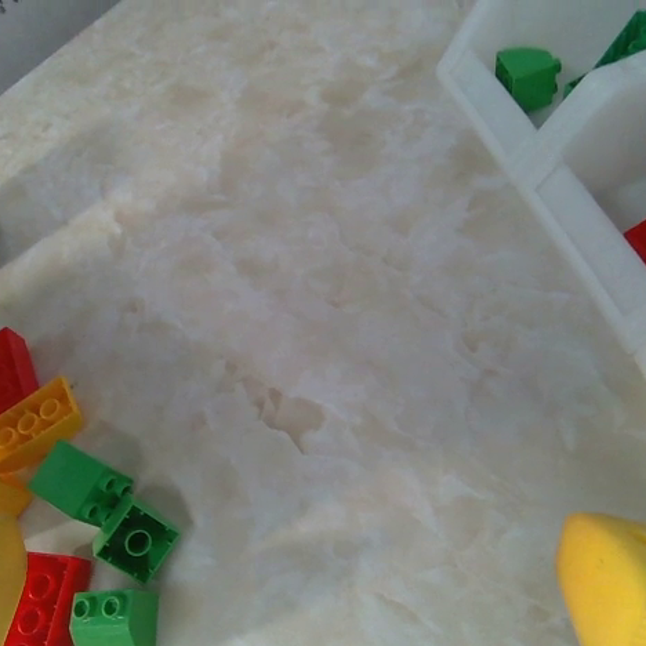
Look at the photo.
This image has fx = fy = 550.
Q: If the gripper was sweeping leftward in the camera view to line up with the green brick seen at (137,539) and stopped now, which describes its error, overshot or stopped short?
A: Stopped short.
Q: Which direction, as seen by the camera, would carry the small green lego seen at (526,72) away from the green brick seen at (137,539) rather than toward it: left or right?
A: Right.
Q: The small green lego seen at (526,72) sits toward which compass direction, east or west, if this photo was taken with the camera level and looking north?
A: East.
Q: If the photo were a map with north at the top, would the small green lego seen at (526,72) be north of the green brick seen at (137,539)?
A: Yes.
